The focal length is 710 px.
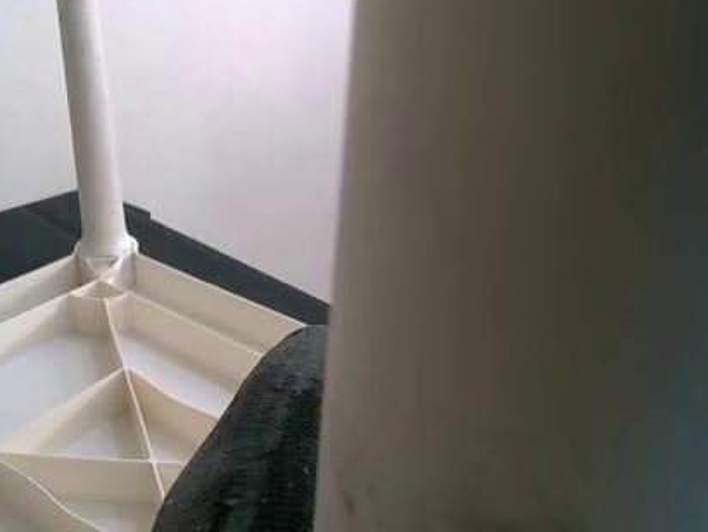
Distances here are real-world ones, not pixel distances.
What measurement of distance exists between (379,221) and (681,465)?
32mm

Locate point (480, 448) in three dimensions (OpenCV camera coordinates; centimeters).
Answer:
(1.1, 1.5, 5.8)

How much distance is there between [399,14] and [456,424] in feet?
0.116

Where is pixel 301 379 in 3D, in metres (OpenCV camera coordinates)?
(-0.006, 0.013, 0.081)

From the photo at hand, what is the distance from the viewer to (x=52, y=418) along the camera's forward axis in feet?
1.500

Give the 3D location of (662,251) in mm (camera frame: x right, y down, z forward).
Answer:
(23, -1, 51)

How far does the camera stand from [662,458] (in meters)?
0.054

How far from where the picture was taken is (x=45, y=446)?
44.3 centimetres

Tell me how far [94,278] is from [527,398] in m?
0.598

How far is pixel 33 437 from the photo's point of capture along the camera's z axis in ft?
1.462

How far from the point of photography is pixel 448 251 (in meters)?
0.059

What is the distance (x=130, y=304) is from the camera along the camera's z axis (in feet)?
1.917

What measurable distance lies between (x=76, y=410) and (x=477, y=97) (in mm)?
470

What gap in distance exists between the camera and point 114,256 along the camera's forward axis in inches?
23.97

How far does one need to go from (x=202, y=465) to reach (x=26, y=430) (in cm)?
42.5

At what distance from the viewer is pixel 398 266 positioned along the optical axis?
62 millimetres

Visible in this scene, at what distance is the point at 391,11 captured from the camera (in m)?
0.062
